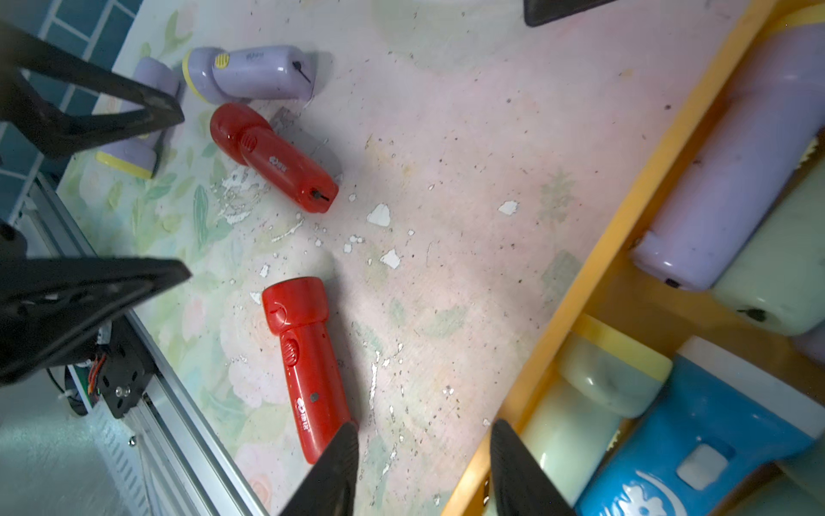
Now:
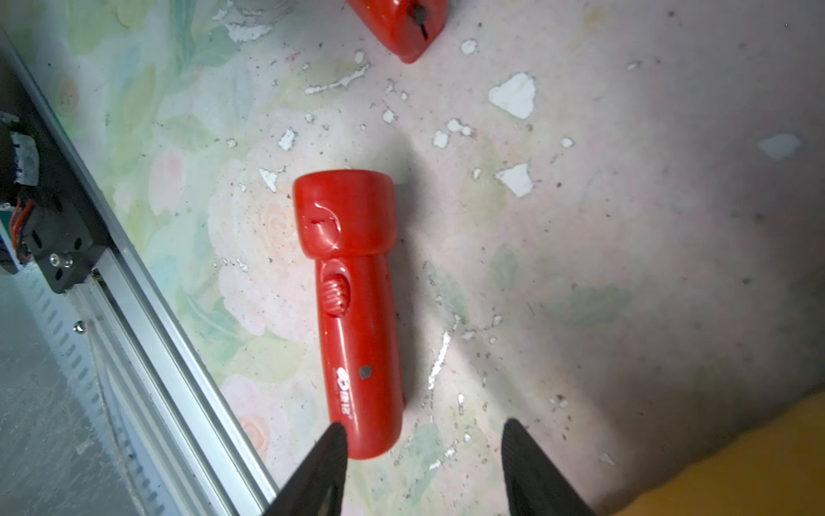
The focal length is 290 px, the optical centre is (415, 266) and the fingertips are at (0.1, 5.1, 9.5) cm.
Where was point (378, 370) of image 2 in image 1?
[323, 395]
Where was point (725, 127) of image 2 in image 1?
[481, 205]
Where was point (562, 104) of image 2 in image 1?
[403, 214]
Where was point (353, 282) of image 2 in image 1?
[300, 341]
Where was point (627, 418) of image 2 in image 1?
[489, 388]
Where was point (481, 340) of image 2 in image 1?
[394, 363]
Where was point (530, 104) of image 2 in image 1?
[388, 218]
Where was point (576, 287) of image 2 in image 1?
[437, 312]
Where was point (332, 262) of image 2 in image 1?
[287, 333]
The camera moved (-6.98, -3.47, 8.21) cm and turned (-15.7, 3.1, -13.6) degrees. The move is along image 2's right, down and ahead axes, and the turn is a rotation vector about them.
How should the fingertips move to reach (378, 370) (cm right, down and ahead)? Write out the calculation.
Same point in image 1: (323, 395)
Lens distortion: small
With the camera's turn undone = (323, 395) rotated by (15.7, -3.1, 13.6) degrees = (295, 285)
Disparity in y = 285 - 370 = -85 px
Pixels from centre = 285 - 266 = 19 px
Depth = (focal length * move down - pixels from centre * move ahead) / disparity = (290 * (-3.47) - 19 * 8.21) / (-85) = (-1006.3 - 155.99) / (-85) = -1162.29 / (-85) = 13.7 cm
Right of the camera: about -1.8 cm
Down from the camera: about 4.6 cm
Offset = (right, down, depth) - fingertips = (-1.8, 4.6, 13.7) - (0.1, 5.1, 9.5) = (-1.9, -0.5, 4.2) cm
Between the fingers? no
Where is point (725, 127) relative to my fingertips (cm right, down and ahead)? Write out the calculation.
Same point in image 1: (481, 205)
Lens distortion: small
With the camera's turn undone = (481, 205) rotated by (15.7, -3.1, 13.6) degrees = (493, 134)
Disparity in x = 493 - 725 = -232 px
Pixels from centre = 493 - 415 = 78 px
Depth = (focal length * move right - pixels from centre * move ahead) / disparity = (290 * (-6.98) - 78 * 8.21) / (-232) = (-2024.2 - 640.38) / (-232) = -2664.58 / (-232) = 11.5 cm
Right of the camera: about 12.3 cm
Down from the camera: about -5.2 cm
Offset = (right, down, depth) - fingertips = (12.3, -5.2, 11.5) - (0.1, 5.1, 9.5) = (12.2, -10.3, 2.0) cm
Between the fingers? no
